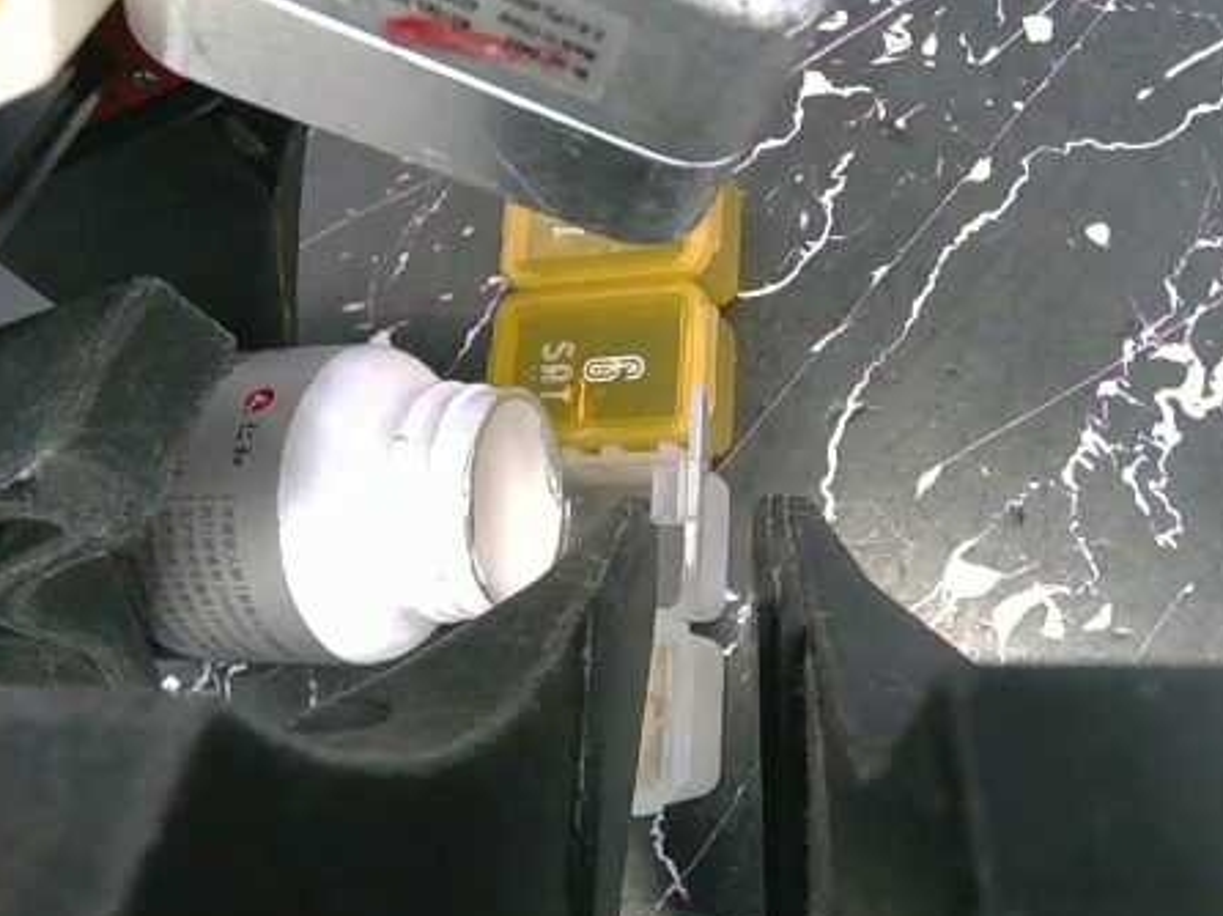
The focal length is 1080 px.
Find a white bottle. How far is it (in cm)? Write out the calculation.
Pixel: (360, 500)
Endpoints: (345, 349), (345, 662)
Size in pixels = 662 - 349 = 313 px
Actual size: about 4.7 cm
Distance = focal length * actual size / size in pixels = 1080 * 4.7 / 313 = 16.2 cm
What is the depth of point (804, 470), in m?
0.204
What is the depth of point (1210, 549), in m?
0.195
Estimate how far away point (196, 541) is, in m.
0.152
